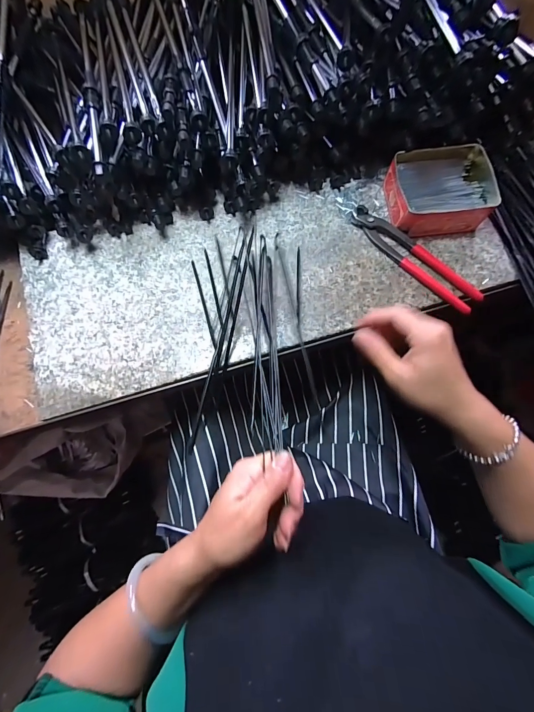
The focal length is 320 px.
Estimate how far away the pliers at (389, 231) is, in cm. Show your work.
Edge pixels: (356, 206), (480, 301)
Physical span across the line of sight ≈ 20.5 cm
Apparent span = √((480 - 356)² + (301 - 206)²) = 156 px
Distance from the camera = focal length × physical span / apparent span = 320 × 20.5 / 156 = 42.1 cm
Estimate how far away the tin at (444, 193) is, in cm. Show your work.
Edge pixels: (383, 190), (499, 190)
Physical span across the line of sight ≈ 15.4 cm
Apparent span = 499 - 383 = 116 px
Distance from the camera = focal length × physical span / apparent span = 320 × 15.4 / 116 = 42.5 cm
